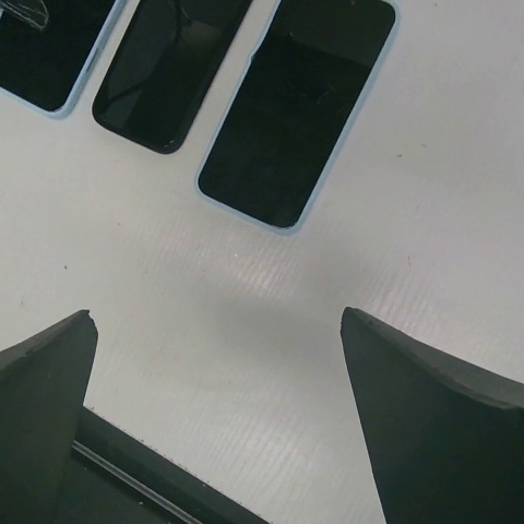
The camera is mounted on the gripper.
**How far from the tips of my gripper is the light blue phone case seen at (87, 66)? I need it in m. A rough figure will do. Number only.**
0.27

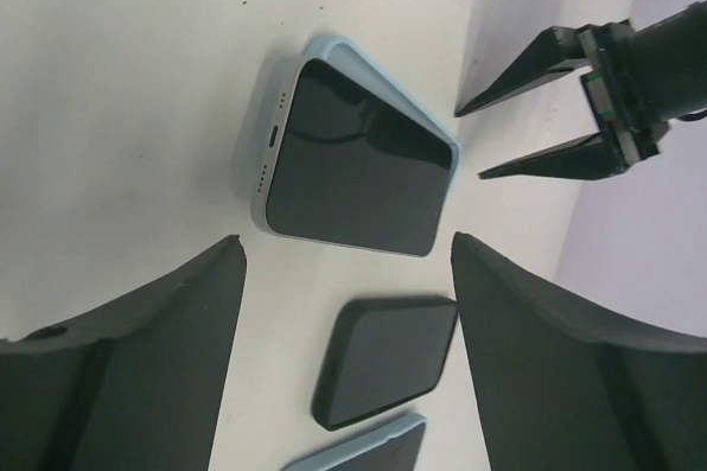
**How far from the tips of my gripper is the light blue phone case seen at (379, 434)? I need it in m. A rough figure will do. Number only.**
0.24

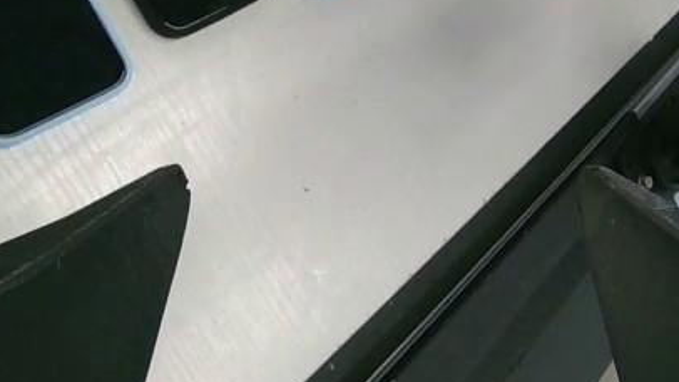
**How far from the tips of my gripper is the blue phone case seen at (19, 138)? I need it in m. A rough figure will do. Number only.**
0.22

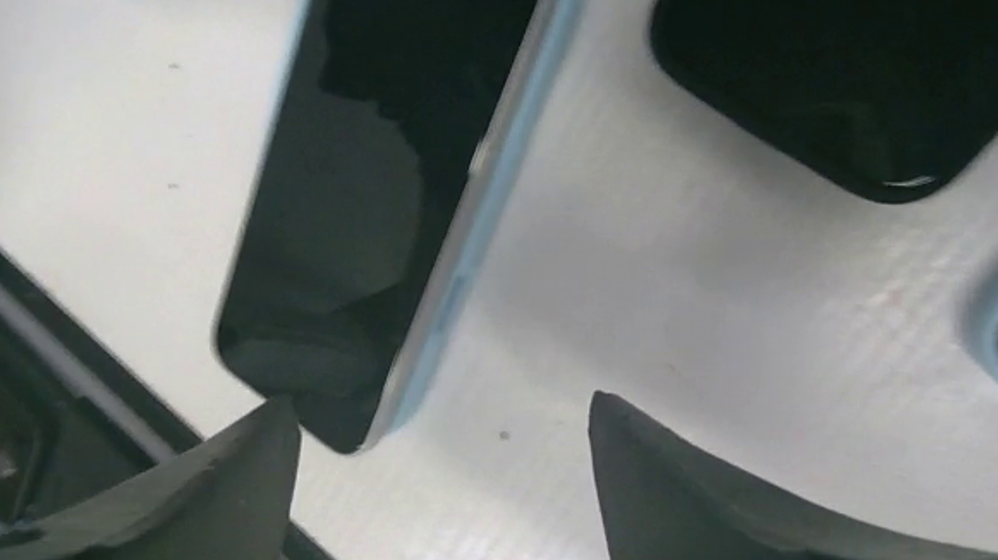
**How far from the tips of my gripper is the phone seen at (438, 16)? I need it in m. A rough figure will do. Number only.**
0.10

